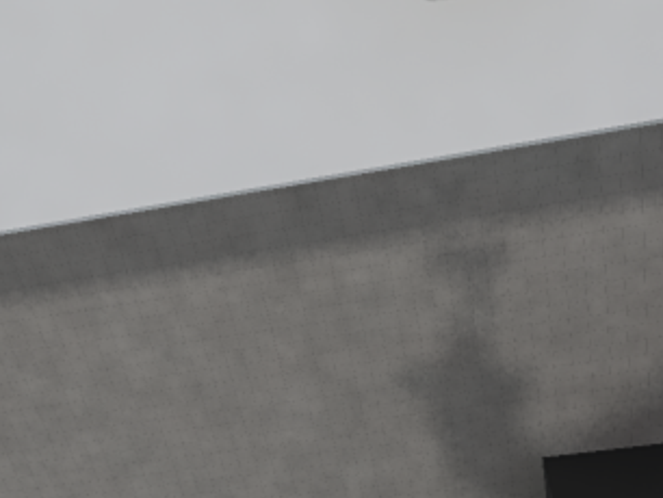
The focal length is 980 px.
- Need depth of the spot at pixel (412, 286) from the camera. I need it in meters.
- 1.348 m
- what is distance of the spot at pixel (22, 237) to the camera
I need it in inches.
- 52.0 in
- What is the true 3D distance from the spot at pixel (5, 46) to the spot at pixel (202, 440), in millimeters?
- 1293 mm
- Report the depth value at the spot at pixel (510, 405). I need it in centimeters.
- 143.7 cm
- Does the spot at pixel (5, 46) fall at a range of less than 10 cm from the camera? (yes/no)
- no
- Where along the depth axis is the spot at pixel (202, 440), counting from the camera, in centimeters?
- 147.8 cm
